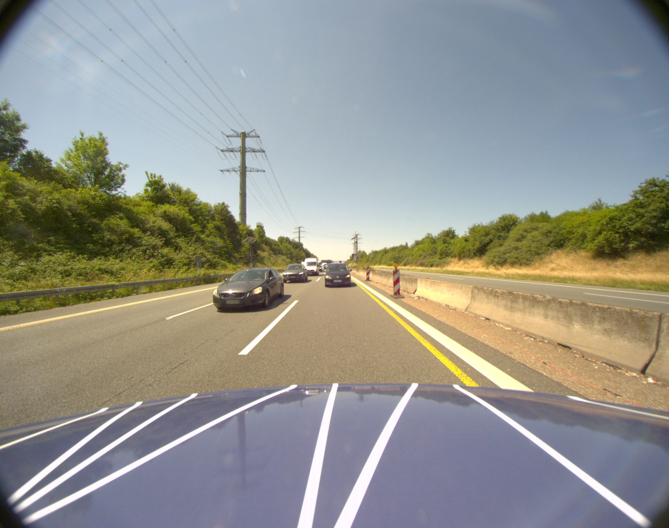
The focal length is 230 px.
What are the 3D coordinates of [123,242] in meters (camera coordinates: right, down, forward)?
(-17.84, -2.05, 19.71)

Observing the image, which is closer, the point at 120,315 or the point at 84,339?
the point at 84,339

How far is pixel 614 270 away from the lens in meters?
21.1

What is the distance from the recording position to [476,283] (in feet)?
65.2

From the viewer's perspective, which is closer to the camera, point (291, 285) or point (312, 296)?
point (312, 296)

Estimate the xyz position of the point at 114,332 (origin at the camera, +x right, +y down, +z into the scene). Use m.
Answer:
(-5.82, 1.75, 6.19)

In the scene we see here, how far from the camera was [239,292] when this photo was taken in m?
7.87

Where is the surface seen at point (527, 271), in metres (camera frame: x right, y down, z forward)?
(24.78, 0.64, 30.38)

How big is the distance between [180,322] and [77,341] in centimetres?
213

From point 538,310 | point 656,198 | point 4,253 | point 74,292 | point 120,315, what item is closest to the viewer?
point 538,310

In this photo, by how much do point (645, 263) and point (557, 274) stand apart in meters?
5.61

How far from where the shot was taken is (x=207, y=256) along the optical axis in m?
28.8

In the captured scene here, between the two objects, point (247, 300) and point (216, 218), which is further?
point (216, 218)

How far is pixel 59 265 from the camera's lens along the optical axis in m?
13.6

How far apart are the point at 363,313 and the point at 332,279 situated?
752 centimetres

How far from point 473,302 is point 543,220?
1578 inches

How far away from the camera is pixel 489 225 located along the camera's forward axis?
45.0 meters

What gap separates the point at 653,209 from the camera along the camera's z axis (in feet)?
64.8

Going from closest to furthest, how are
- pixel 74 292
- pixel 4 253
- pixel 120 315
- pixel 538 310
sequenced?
1. pixel 538 310
2. pixel 120 315
3. pixel 74 292
4. pixel 4 253

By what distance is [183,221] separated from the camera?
29977 mm

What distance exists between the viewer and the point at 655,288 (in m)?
15.3

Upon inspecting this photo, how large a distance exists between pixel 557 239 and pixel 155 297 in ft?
137

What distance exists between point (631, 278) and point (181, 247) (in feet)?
130
